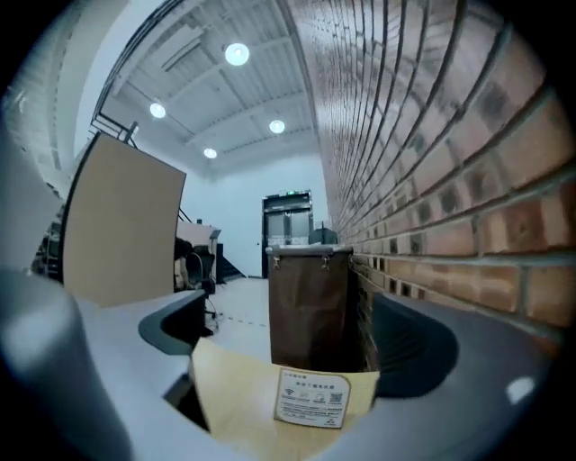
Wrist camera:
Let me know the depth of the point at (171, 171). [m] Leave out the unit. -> 0.979
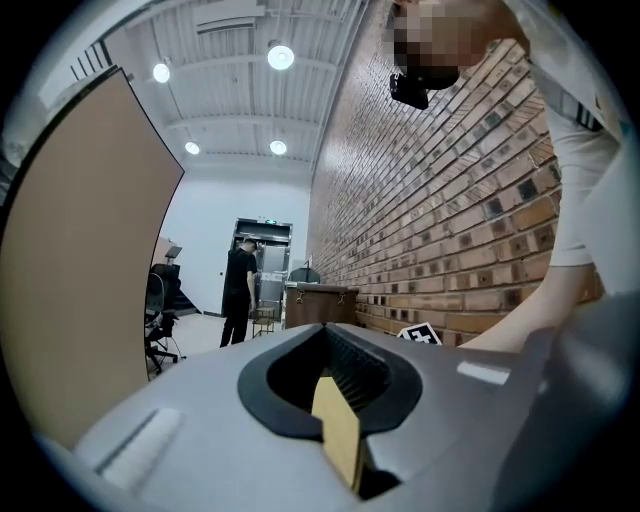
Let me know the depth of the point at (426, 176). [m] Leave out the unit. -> 0.514
